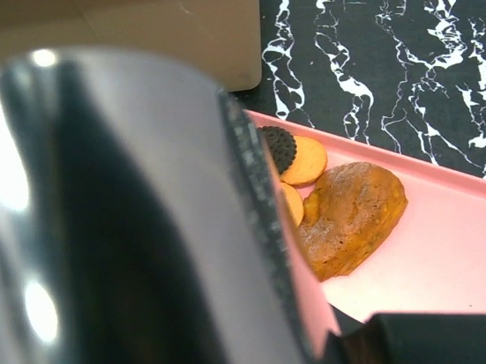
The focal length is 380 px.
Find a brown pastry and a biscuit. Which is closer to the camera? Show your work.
Brown pastry: pixel (355, 204), depth ≈ 25.2 cm
Biscuit: pixel (305, 169), depth ≈ 28.0 cm
Depths: 25.2 < 28.0
Answer: brown pastry
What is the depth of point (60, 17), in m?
0.232
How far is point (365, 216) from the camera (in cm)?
24.9
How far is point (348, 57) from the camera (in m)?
0.325
